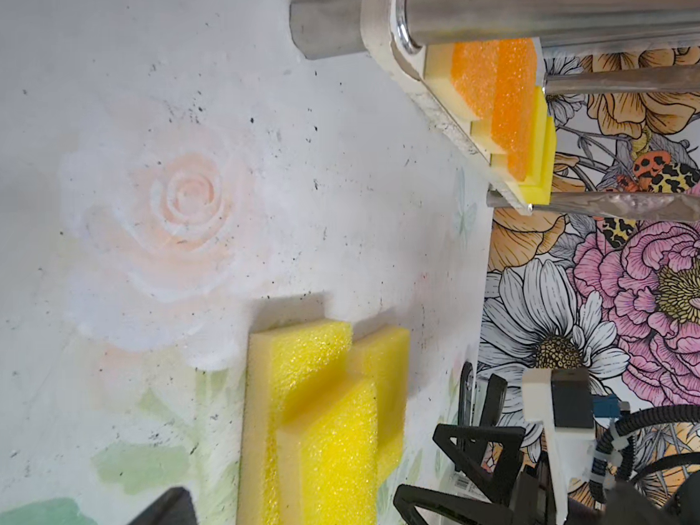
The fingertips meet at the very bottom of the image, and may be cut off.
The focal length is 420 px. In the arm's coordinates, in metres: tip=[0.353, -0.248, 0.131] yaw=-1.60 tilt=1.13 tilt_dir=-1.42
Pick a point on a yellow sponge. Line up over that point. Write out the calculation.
Yellow sponge: at (327, 441)
Where the gripper would land: (84, 379)
Gap right in the image ≈ 0.078 m
Gap up in the image ≈ -0.064 m
Image right, in the arm's axes = (cos(yaw), sin(yaw)) = (cos(-1.60), sin(-1.60)) = (-0.029, -1.000)
Image up, in the arm's axes = (-sin(yaw), cos(yaw)) = (1.000, -0.029)
Move = gap right · image right + gap up · image up = 0.078 · (-0.029, -1.000) + (-0.064) · (1.000, -0.029) = (-0.066, -0.076) m
Target = tip + move = (0.353, -0.248) + (-0.066, -0.076) = (0.287, -0.324) m
Length of the move = √((-0.066)² + (-0.076)²) = 0.101 m
Already lined up (within 0.02 m)? 0.101 ≥ 0.02, so no
